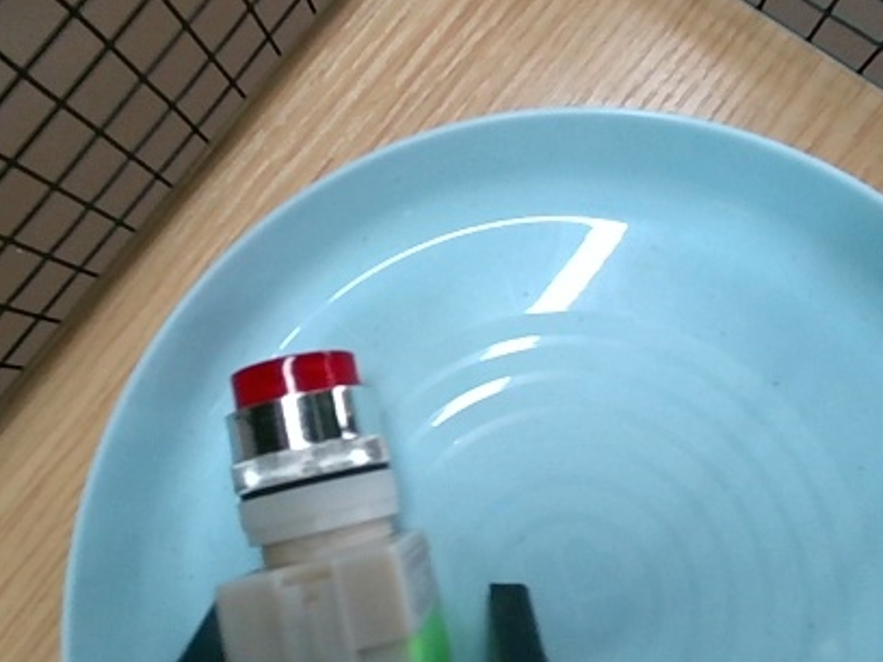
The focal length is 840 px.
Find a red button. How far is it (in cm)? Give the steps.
Location: (314, 371)
Endpoints: (235, 388), (353, 363)
Size in pixels = sqrt((353 - 235)^2 + (388 - 363)^2) = 121 px
Real size: about 2.2 cm
Distance = focal length * real size / size in pixels = 840 * 2.2 / 121 = 15.3 cm
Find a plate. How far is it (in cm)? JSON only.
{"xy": [697, 392], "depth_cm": 16.0}
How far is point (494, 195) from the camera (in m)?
0.168
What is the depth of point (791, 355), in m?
0.159
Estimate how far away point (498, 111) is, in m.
0.180
